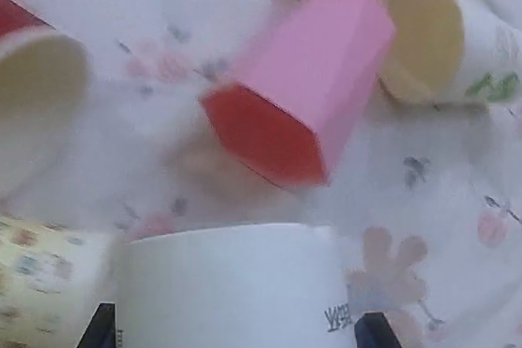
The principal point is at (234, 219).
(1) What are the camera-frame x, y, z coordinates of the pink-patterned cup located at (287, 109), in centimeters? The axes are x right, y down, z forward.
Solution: (1.8, -3.4, 18.7)
